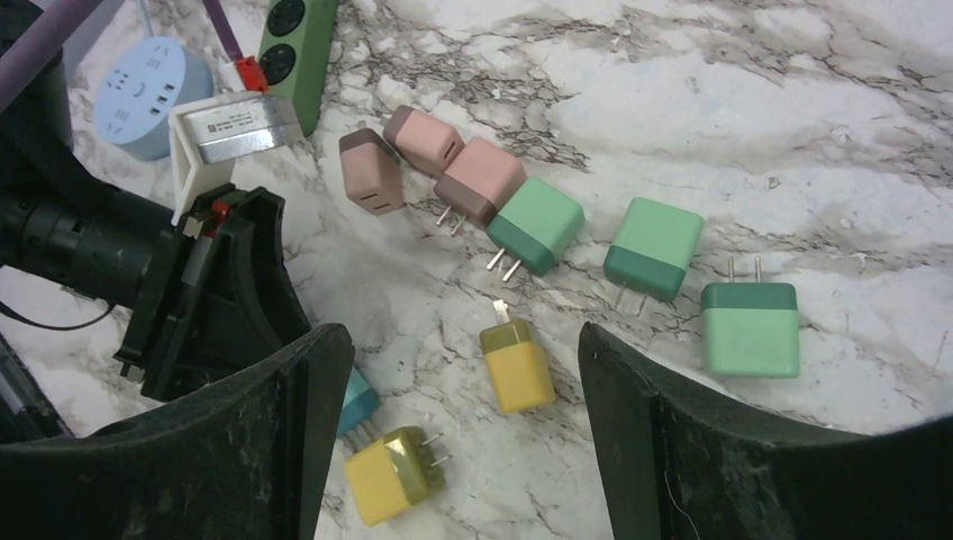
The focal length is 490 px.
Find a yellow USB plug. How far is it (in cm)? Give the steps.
Position in the image: (517, 366)
Edge pixels: (485, 362), (540, 346)
Size in the image = sqrt((540 - 485)^2 + (362 - 346)^2) = 57 px
Actual size ≈ 3.0 cm
Depth = focal length * actual size / size in the image = 490 * 3.0 / 57 = 25.8 cm
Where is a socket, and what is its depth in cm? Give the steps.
Position in the image: (156, 79)
Edge pixels: (115, 144), (183, 49)
Size in the image = sqrt((183 - 115)^2 + (144 - 49)^2) = 117 px
Actual size ≈ 10.2 cm
Depth = focal length * actual size / size in the image = 490 * 10.2 / 117 = 42.7 cm
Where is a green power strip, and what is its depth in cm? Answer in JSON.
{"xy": [299, 25], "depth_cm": 38.1}
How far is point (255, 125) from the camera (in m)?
0.217
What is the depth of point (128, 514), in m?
0.058
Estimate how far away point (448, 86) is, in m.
0.359
